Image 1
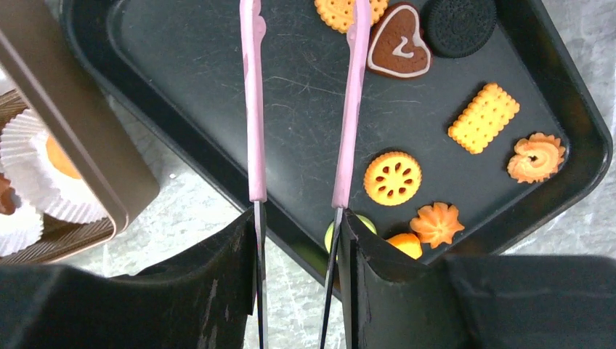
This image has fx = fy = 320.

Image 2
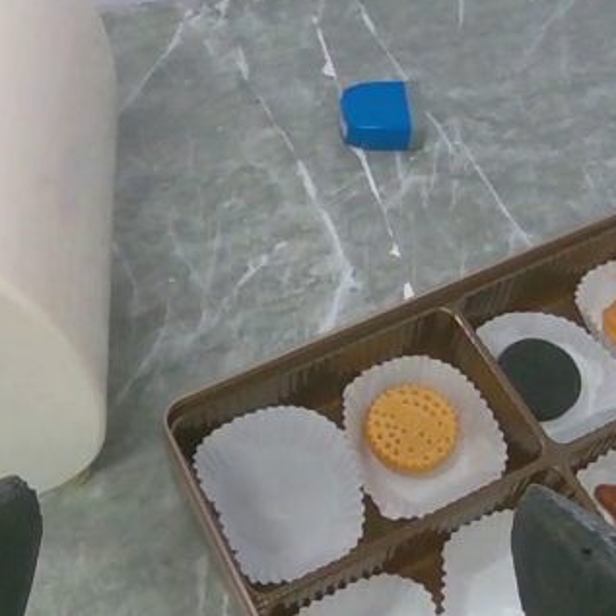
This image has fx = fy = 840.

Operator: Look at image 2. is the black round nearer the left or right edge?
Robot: right
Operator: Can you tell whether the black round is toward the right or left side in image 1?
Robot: right
